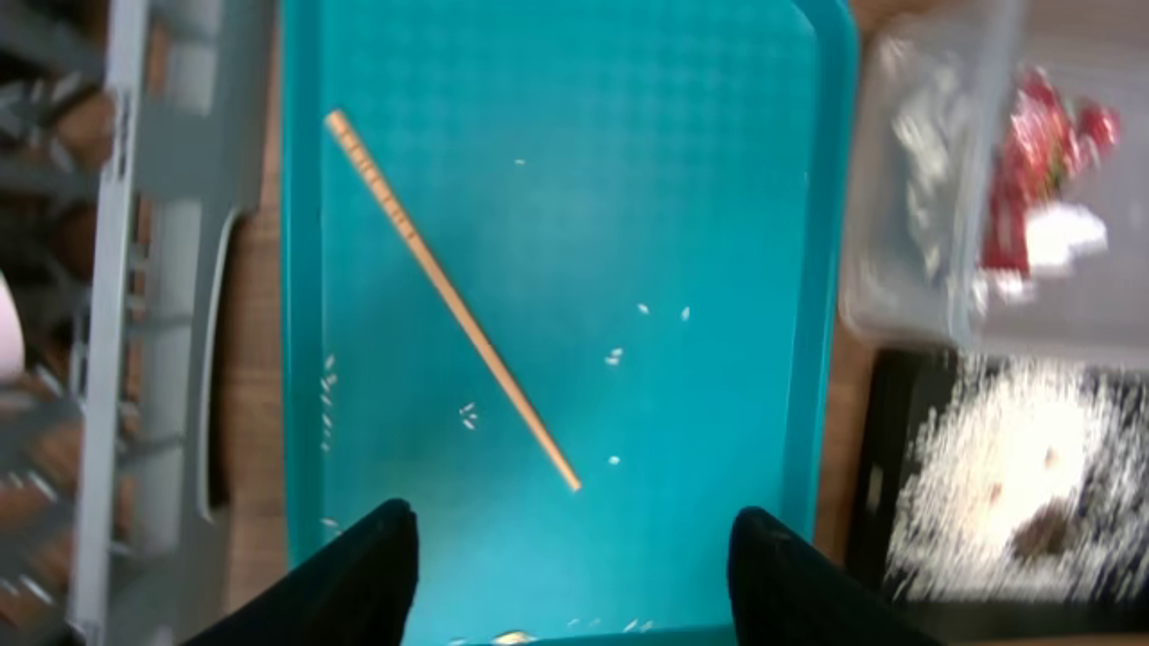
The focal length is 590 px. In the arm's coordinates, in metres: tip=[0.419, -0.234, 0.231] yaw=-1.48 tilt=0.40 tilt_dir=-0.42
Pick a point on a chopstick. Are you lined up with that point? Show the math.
Chopstick: pixel (336, 122)
Where the gripper would land: (489, 341)
Error right in the image ≈ -0.075 m
Error up in the image ≈ 0.112 m
Image right, in the arm's axes = (cos(yaw), sin(yaw)) = (cos(-1.48), sin(-1.48)) = (0.091, -0.996)
Image up, in the arm's axes = (-sin(yaw), cos(yaw)) = (0.996, 0.091)
Move = error right · image right + error up · image up = -0.075 · (0.091, -0.996) + 0.112 · (0.996, 0.091) = (0.105, 0.085) m
Target = tip + move = (0.419, -0.234) + (0.105, 0.085) = (0.524, -0.149) m
Distance to move = √(0.105² + 0.085²) = 0.135 m
Lined up (within 0.02 m)? 0.135 ≥ 0.02, so no
